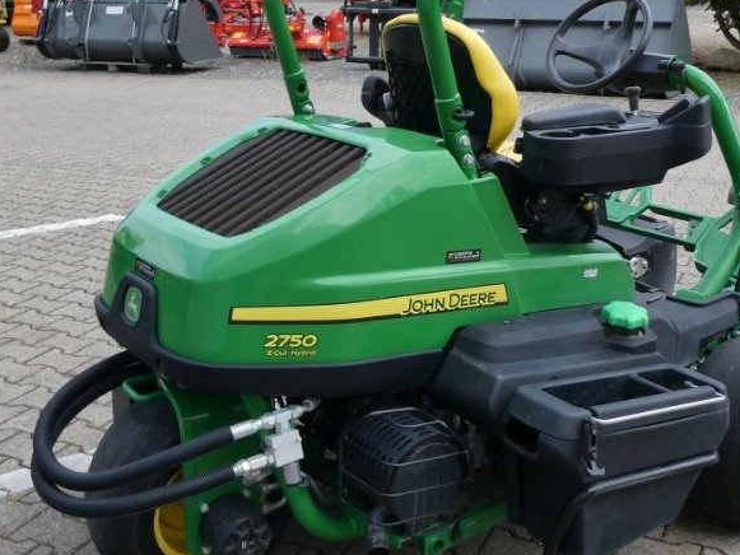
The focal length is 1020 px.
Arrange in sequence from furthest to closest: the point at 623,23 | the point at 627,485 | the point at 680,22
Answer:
the point at 680,22 > the point at 623,23 > the point at 627,485

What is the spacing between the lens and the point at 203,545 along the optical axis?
256 centimetres

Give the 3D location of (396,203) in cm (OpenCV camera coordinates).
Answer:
(6, -18, 242)

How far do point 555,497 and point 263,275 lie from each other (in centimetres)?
83

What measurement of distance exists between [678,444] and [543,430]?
358 mm

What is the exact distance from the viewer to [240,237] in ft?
7.87

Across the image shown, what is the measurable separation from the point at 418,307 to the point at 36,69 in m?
12.7

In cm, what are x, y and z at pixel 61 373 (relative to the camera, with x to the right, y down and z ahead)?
(-121, 37, 405)

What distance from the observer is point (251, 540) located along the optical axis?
2.54 metres

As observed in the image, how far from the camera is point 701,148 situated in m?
2.70

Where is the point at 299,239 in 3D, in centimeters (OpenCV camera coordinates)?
(-16, -9, 236)

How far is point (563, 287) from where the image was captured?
268cm

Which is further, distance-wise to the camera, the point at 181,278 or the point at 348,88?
the point at 348,88

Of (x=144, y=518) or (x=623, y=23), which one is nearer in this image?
(x=144, y=518)

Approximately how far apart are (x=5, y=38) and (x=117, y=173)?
387 inches

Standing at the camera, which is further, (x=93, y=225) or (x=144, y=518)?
(x=93, y=225)

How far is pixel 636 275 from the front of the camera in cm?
387

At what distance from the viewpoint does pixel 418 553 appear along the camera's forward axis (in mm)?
2903

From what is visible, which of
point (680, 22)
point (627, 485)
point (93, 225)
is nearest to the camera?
point (627, 485)

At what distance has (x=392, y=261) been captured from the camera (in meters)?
2.43

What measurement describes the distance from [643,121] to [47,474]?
1749 mm

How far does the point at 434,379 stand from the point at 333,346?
300 mm

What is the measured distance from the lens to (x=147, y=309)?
2.47 metres
